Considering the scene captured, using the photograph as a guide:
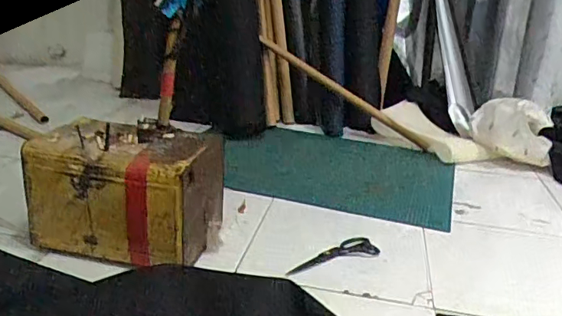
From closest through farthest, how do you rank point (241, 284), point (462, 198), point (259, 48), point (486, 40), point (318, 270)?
point (241, 284) < point (318, 270) < point (462, 198) < point (259, 48) < point (486, 40)

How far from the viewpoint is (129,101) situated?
2.136m

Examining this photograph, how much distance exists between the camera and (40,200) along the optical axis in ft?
3.158

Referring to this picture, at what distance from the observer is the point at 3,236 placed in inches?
42.42

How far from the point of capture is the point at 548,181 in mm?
1621

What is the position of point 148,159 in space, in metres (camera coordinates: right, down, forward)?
(-0.241, 0.003, 0.926)

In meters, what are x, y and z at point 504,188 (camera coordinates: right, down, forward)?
(0.681, 0.092, 1.540)

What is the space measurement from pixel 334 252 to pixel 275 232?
19.8 centimetres

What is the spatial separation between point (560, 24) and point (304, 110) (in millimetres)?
1105

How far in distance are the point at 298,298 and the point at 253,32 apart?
926 millimetres

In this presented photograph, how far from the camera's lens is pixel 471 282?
4.206ft

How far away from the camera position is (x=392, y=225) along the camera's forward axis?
4.035 ft

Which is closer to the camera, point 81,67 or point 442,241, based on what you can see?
point 442,241

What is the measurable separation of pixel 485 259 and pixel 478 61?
1587mm

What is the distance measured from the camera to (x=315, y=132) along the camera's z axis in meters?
1.902

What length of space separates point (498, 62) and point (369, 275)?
177.6cm

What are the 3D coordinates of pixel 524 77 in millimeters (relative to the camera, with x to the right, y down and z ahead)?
(969, -322, 2021)

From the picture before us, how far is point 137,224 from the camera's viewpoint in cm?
95.1

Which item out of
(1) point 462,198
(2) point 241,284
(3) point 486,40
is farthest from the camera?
(3) point 486,40

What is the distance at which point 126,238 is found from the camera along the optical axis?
97.5cm

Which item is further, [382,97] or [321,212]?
[382,97]

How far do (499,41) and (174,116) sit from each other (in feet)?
4.956

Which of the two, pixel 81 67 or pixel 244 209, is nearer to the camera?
pixel 244 209
